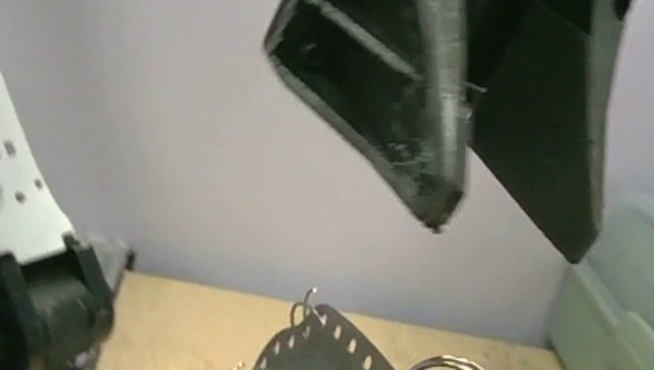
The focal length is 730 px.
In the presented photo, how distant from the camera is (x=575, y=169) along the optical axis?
195 millimetres

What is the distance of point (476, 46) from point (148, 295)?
56.4cm

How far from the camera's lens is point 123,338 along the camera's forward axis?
25.87 inches

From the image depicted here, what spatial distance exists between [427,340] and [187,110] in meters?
0.351

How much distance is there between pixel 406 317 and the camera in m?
0.851

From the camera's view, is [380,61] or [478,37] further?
[478,37]

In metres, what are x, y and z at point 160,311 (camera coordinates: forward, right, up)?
(0.711, -0.156, -0.122)

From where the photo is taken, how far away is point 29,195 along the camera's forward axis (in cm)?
45.3

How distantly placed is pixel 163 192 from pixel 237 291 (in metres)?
0.138

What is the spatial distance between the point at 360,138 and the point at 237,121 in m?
0.567

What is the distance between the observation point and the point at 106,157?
2.451 ft

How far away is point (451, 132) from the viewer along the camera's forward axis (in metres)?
0.166

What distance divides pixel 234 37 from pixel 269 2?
0.047 m

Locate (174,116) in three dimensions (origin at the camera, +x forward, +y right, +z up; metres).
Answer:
(0.737, -0.146, 0.065)

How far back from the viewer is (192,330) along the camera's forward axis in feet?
2.292

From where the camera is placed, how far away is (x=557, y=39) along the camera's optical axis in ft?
0.696

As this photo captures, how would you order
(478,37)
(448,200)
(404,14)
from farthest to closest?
(478,37) > (404,14) > (448,200)

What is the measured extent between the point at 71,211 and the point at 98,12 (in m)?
0.202

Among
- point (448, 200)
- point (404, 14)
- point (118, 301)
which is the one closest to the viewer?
point (448, 200)

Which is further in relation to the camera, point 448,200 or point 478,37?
point 478,37

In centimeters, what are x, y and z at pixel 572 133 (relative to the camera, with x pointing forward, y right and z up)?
(19.9, 6.9, 1.4)

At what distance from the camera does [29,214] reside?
1.479 ft

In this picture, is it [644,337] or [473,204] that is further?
[473,204]
